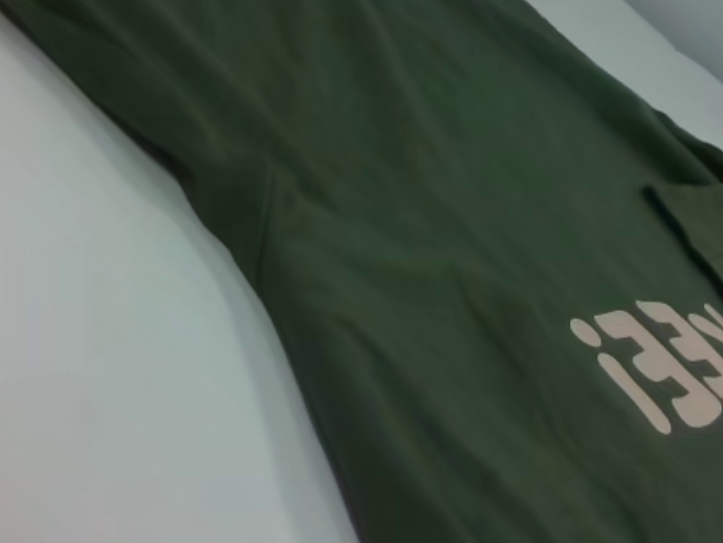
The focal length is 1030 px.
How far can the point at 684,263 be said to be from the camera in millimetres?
511

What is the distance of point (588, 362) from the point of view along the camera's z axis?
368 mm

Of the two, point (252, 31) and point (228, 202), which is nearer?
point (228, 202)

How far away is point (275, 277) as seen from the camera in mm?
289

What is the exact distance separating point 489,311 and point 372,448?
0.103m

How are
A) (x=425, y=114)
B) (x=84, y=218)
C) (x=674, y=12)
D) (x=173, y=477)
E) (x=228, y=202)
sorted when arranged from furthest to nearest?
(x=674, y=12), (x=425, y=114), (x=228, y=202), (x=84, y=218), (x=173, y=477)

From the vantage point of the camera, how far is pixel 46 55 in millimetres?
321

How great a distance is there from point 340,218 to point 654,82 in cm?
55.4

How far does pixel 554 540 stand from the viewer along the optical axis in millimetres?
271

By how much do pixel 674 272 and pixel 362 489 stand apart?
287 millimetres

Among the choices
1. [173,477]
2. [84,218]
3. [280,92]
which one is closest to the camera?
[173,477]

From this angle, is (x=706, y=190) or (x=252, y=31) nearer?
(x=252, y=31)

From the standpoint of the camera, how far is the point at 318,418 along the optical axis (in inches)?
10.54

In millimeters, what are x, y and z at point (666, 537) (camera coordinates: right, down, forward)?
(88, 77, 311)

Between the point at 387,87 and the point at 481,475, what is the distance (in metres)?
0.235

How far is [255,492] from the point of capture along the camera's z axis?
0.234m

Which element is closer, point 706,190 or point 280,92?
point 280,92

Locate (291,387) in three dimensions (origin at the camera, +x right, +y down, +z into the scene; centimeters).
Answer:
(-1.8, 3.0, 26.8)

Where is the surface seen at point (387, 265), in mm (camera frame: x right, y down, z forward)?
(8, -2, 333)

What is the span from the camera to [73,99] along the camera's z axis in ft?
1.013

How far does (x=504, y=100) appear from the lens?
55.1 cm

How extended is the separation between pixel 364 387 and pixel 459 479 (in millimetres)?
33

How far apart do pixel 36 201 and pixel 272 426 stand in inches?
3.29
